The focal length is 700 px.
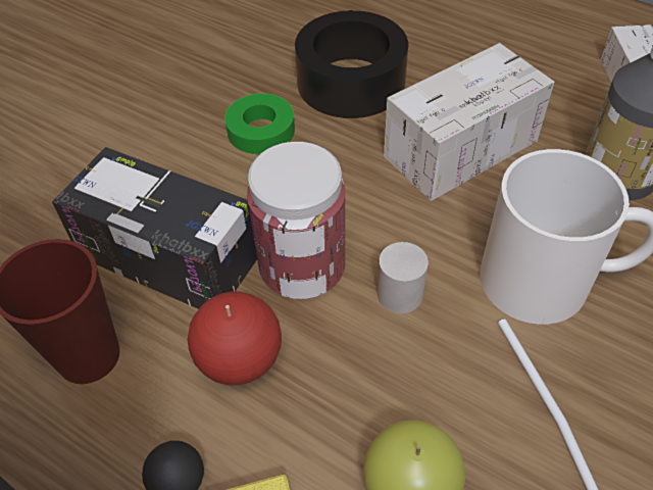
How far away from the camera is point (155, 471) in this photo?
44.3 cm

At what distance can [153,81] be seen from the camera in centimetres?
74.1

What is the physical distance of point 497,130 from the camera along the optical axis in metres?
0.613

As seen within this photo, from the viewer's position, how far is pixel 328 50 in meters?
0.737

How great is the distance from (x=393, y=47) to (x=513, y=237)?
281 mm

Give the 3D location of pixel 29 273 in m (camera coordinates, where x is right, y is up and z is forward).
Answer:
(-0.206, -0.019, 0.486)

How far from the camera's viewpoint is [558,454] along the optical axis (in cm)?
48.2

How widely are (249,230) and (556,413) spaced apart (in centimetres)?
26.5

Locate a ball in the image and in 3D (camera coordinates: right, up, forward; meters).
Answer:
(172, 468), at (-0.097, -0.141, 0.443)

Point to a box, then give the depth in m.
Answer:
(465, 119), 0.587 m

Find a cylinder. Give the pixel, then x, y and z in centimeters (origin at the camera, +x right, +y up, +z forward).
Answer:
(402, 277), at (5.7, -2.4, 52.3)

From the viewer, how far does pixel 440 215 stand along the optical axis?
618mm

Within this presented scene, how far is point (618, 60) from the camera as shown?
27.65 inches

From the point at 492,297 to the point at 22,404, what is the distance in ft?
1.195

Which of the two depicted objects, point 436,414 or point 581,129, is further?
point 581,129

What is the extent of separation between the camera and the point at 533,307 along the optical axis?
1.744 feet

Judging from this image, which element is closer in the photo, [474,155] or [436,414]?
[436,414]

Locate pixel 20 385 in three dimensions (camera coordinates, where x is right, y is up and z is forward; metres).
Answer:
(-0.228, -0.105, 0.524)

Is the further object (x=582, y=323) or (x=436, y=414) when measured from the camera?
(x=582, y=323)

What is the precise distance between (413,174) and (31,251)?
1.069 ft
